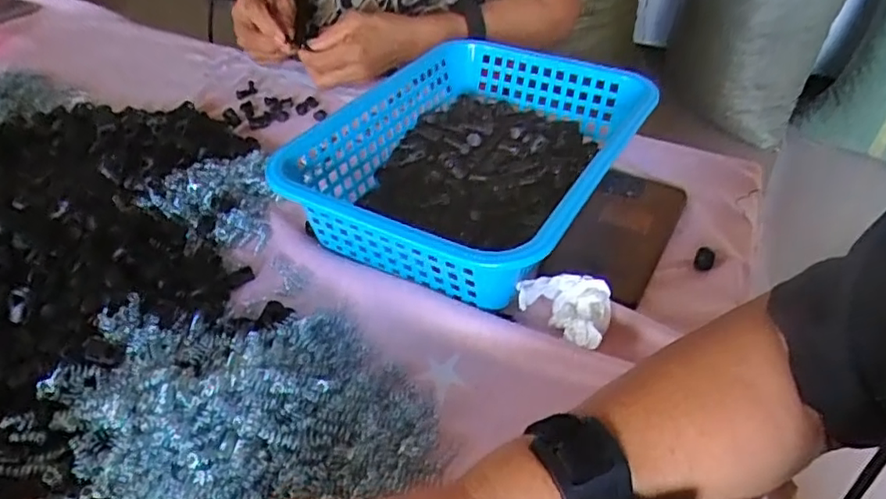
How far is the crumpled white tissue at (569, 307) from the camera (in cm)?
41.9
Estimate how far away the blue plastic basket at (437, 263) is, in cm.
50.6
